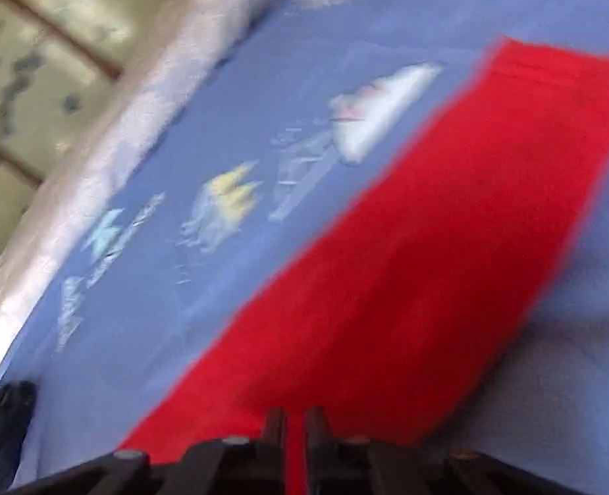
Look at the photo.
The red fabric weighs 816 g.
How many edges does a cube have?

A cube has 12 edges.

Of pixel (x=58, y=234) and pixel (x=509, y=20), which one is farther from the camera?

pixel (x=58, y=234)

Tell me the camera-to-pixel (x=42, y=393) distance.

0.566 m

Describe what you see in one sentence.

A long piece of red fabric lies across a blue cloth printed with small pictures, with my dark gripper fingers at the bottom edge.

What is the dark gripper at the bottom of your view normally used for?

It is used for grasping and holding objects.

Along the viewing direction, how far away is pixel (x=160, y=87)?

0.842 m

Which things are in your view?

Red fabric, a blue printed cloth, a pale strip of material, a yellowish-green patterned area and dark gripper fingers.

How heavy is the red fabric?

The red fabric weighs 816 g.

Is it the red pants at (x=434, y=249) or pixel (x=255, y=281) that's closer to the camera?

the red pants at (x=434, y=249)

